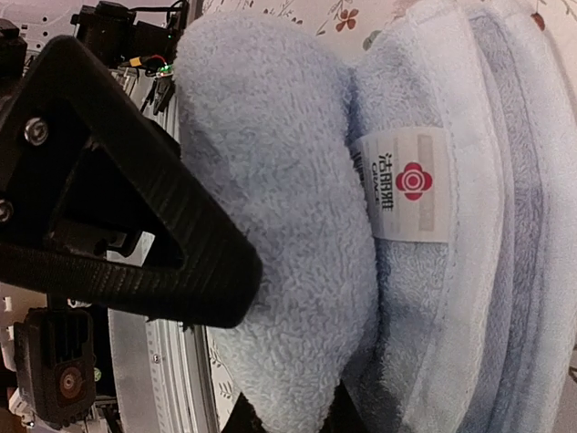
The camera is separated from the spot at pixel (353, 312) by 7 cm.
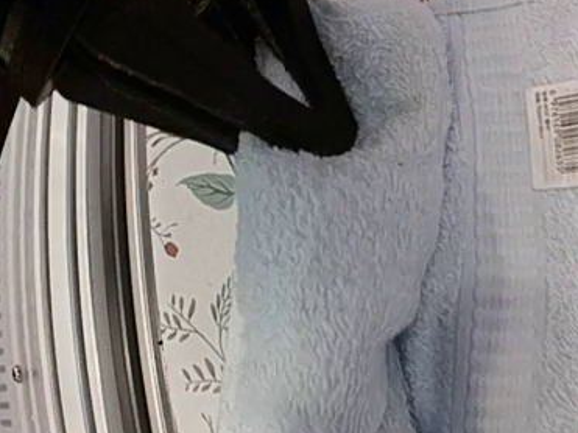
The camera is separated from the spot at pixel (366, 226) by 14 cm.
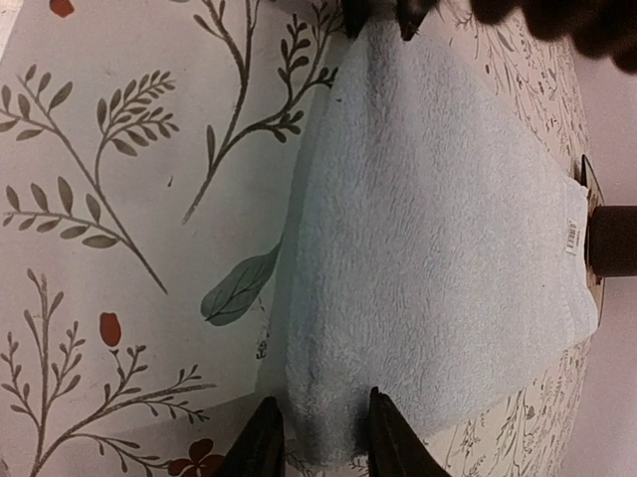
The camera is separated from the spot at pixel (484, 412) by 18 cm.
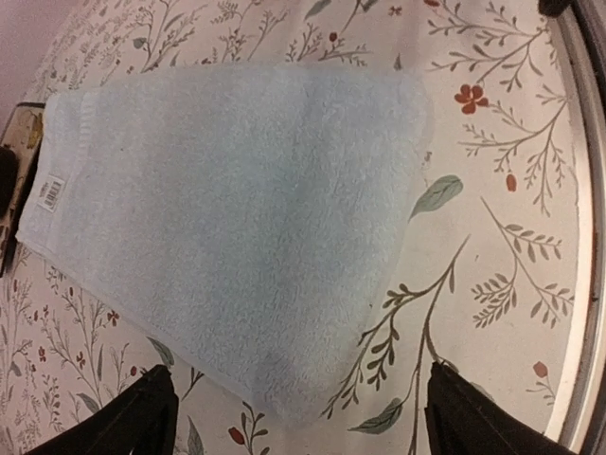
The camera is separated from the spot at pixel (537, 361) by 11 cm.
